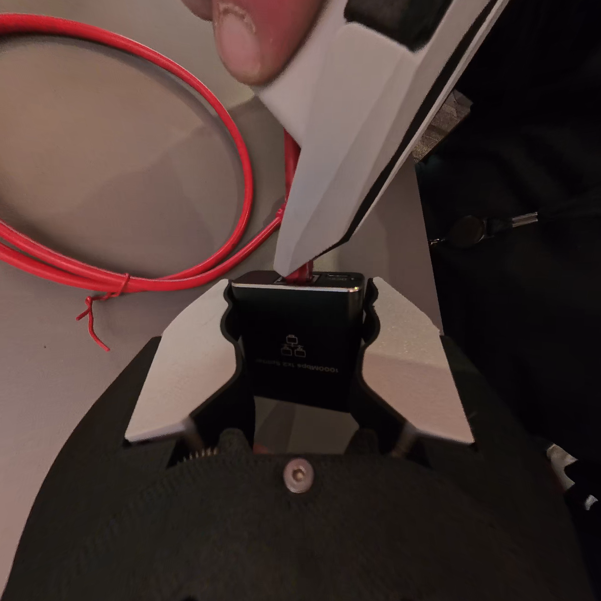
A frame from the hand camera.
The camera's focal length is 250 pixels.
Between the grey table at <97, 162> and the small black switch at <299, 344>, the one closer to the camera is the small black switch.
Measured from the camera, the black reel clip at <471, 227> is 22.9cm away.
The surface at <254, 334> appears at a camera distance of 10.8cm.
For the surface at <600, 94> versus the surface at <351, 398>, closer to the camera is the surface at <351, 398>.
